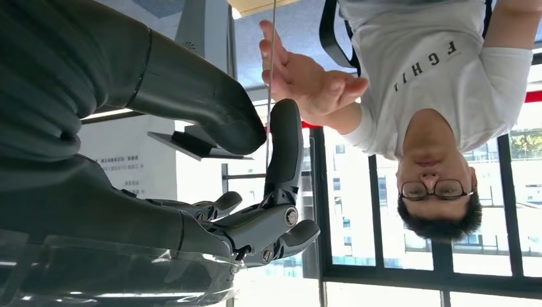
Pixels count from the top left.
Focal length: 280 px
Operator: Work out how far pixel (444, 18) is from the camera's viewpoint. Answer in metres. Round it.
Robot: About 0.69 m from the camera.
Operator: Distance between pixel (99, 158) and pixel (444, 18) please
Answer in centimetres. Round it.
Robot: Best guess: 410 cm.
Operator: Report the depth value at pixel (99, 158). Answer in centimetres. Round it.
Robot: The depth is 370 cm.
